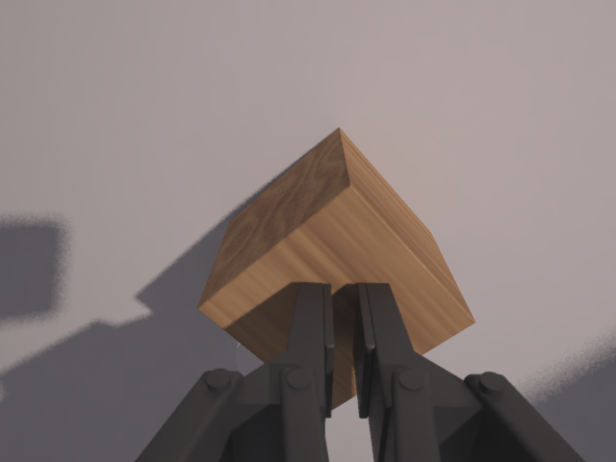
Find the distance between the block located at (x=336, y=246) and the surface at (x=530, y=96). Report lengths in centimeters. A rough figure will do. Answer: approx. 9 centimetres
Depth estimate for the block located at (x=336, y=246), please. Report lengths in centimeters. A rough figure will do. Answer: approx. 11 centimetres
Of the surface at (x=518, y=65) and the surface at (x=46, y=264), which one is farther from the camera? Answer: the surface at (x=46, y=264)
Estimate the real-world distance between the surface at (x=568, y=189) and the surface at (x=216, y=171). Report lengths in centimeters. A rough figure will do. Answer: approx. 13 centimetres
